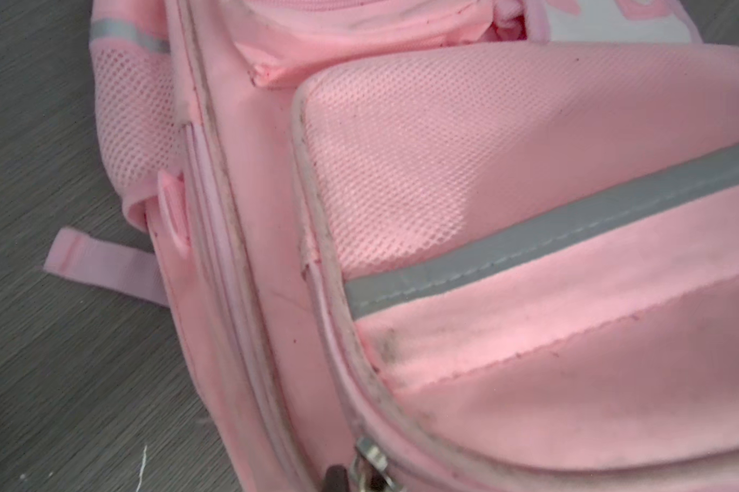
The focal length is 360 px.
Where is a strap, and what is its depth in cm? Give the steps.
Pixel: (85, 260)
Edge pixels: (105, 288), (118, 245)
Apparent size = sqrt((118 - 105)**2 + (288 - 245)**2) = 45 px
Real size ~ 2.5 cm
Depth = focal length * real size / apparent size = 360 * 2.5 / 45 = 20.0 cm
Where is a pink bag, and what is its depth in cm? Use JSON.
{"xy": [510, 251], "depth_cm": 9.0}
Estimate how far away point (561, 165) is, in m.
0.11
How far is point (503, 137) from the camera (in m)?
0.11
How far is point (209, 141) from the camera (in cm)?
12.8
